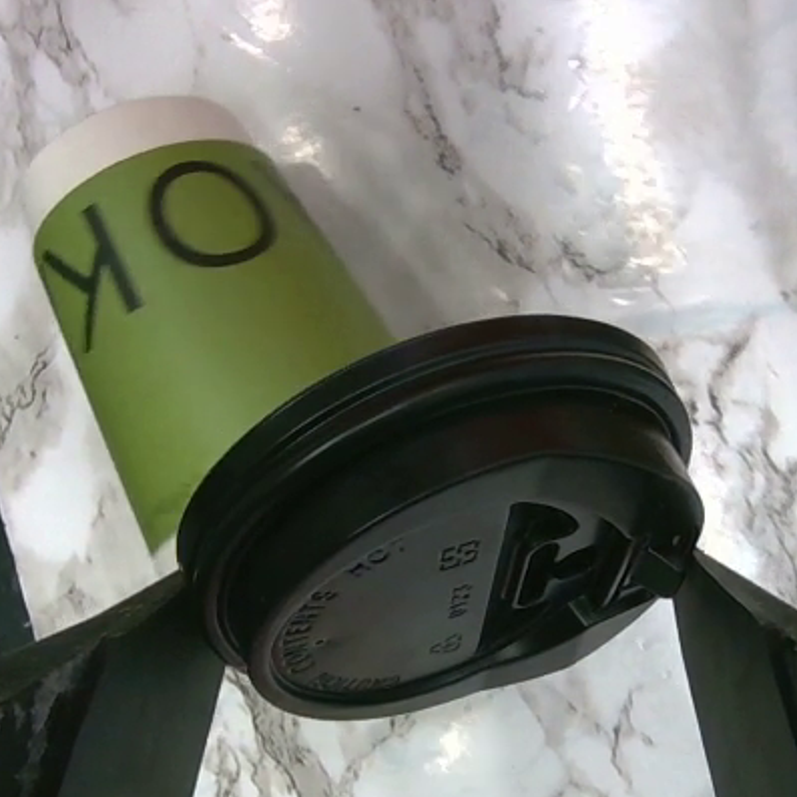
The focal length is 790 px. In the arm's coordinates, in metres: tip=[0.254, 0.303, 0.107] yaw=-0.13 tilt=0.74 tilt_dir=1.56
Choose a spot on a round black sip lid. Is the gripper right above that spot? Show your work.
Round black sip lid: pixel (432, 530)
Spot straight below the gripper: (453, 574)
Gap right in the picture ≈ 0.004 m
Gap up in the picture ≈ 0.017 m
Picture right, in the arm's axes = (cos(yaw), sin(yaw)) = (cos(-0.13), sin(-0.13)) = (0.992, -0.130)
Picture up, in the arm's axes = (-sin(yaw), cos(yaw)) = (0.130, 0.992)
Move = gap right × picture right + gap up × picture up = 0.004 × (0.992, -0.130) + 0.017 × (0.130, 0.992) = (0.006, 0.016) m
Goal = tip + move = (0.254, 0.303) + (0.006, 0.016) = (0.260, 0.319) m
Length of the move = √(0.006² + 0.016²) = 0.017 m
Lined up (within 0.02 m)? 0.017 < 0.02, so yes
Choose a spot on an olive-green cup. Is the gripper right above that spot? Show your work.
Olive-green cup: pixel (205, 304)
Spot straight below the gripper: (453, 574)
Gap right in the picture ≈ -0.053 m
Gap up in the picture ≈ 0.053 m
Picture right, in the arm's axes = (cos(yaw), sin(yaw)) = (cos(-0.13), sin(-0.13)) = (0.992, -0.130)
Picture up, in the arm's axes = (-sin(yaw), cos(yaw)) = (0.130, 0.992)
Move = gap right × picture right + gap up × picture up = -0.053 × (0.992, -0.130) + 0.053 × (0.130, 0.992) = (-0.046, 0.059) m
Goal = tip + move = (0.254, 0.303) + (-0.046, 0.059) = (0.208, 0.362) m
Length of the move = √((-0.046)² + 0.059²) = 0.075 m
Lined up (within 0.02 m)? 0.075 ≥ 0.02, so no
